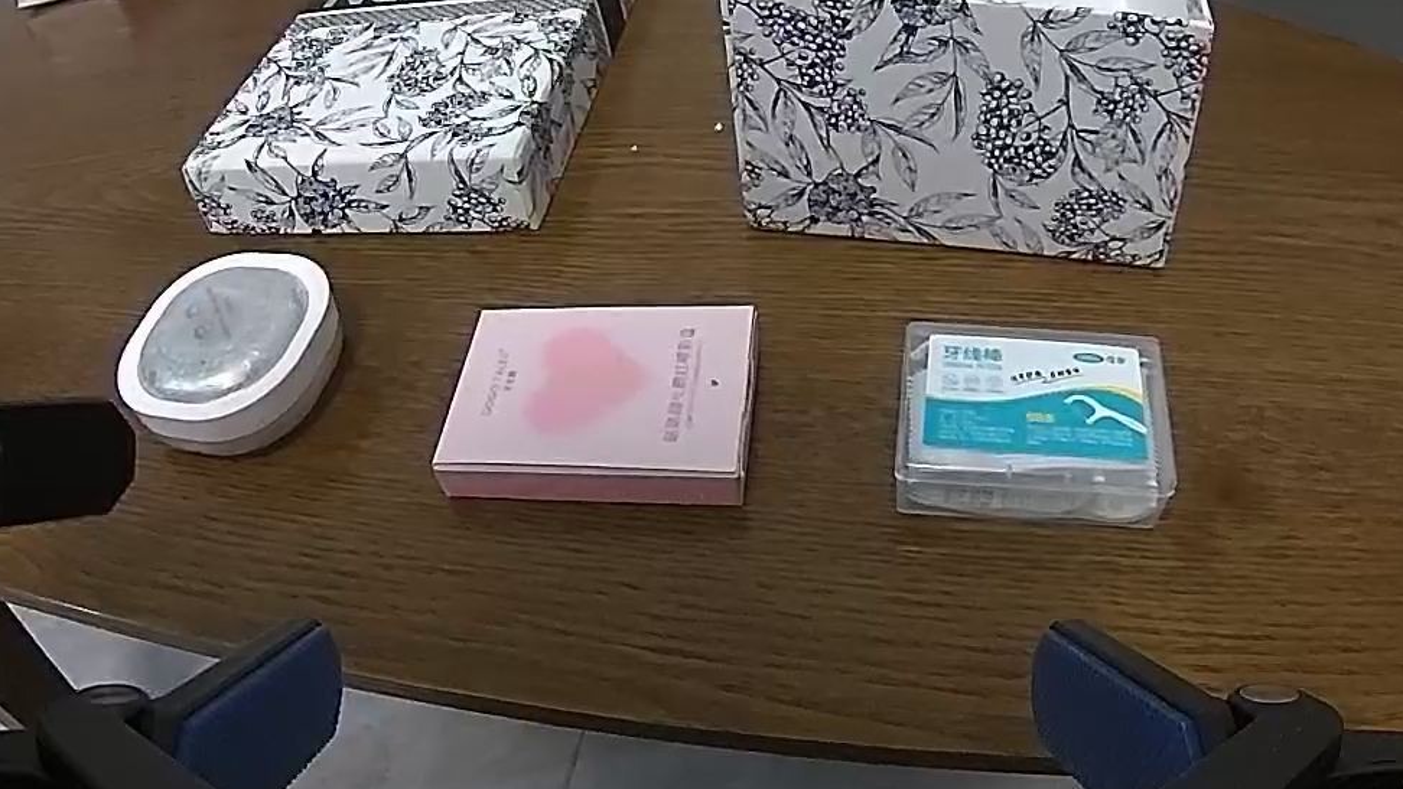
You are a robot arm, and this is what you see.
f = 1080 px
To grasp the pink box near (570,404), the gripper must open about 9 cm.
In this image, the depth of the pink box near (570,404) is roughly 33 cm.
